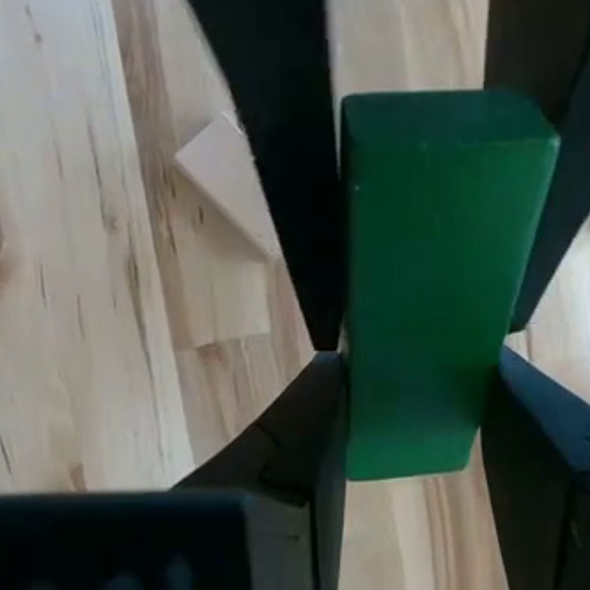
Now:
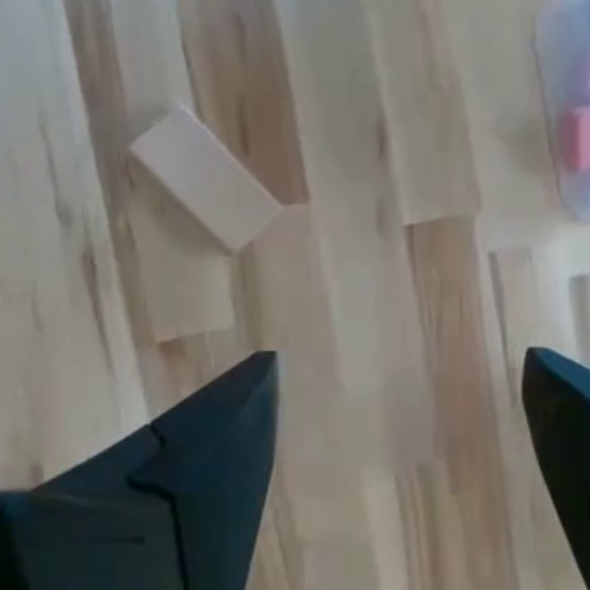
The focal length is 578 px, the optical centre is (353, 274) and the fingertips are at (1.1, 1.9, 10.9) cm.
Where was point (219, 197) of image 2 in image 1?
[257, 204]
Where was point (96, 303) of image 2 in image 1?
[137, 307]
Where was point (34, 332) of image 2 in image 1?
[78, 334]
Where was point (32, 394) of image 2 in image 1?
[75, 395]
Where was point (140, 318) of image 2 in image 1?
[180, 322]
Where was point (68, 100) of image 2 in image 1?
[115, 109]
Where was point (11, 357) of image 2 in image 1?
[55, 358]
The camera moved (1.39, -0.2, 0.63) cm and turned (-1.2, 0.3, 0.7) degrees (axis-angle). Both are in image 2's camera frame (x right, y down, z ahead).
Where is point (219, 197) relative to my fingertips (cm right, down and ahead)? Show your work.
Match in image 1: (257, 204)
Lens distortion: small
Corrected for the turn = (257, 204) rotated by (1.2, -0.3, -0.7) degrees = (253, 193)
Parallax in x = 253 - 219 = 34 px
Pixels from centre = 253 - 353 = -100 px
Depth = (focal length * move right - pixels from centre * move ahead) / parallax = (578 * 1.39 - (-100) * 0.63) / 34 = (803.42 - (-63)) / 34 = 866.42 / 34 = 25.5 cm
Right of the camera = (x - centre x) * depth / focal length = (219 - 353) * 25.5 / 578 = -5.9 cm
Down from the camera = (y - centre y) * depth / focal length = (197 - 274) * 25.5 / 578 = -3.4 cm
From the fingertips = (right, down, depth) - fingertips = (-5.9, -3.4, 25.5) - (1.1, 1.9, 10.9) = (-7.0, -5.3, 14.6) cm
Would the fingertips close on that exact spot? no
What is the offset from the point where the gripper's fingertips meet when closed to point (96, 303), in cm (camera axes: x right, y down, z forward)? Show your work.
Match in image 1: (137, 307)
Lens distortion: small
Corrected for the turn = (137, 307) rotated by (1.2, -0.3, -0.7) degrees = (134, 298)
Parallax in x = 134 - 96 = 38 px
Pixels from centre = 134 - 353 = -219 px
Depth = (focal length * move right - pixels from centre * move ahead) / parallax = (578 * 1.39 - (-219) * 0.63) / 38 = (803.42 - (-137.97)) / 38 = 941.39 / 38 = 24.8 cm
Right of the camera = (x - centre x) * depth / focal length = (96 - 353) * 24.8 / 578 = -11.0 cm
Down from the camera = (y - centre y) * depth / focal length = (303 - 274) * 24.8 / 578 = 1.2 cm
From the fingertips = (right, down, depth) - fingertips = (-11.0, 1.2, 24.8) - (1.1, 1.9, 10.9) = (-12.1, -0.7, 13.9) cm
Would the fingertips close on that exact spot? no
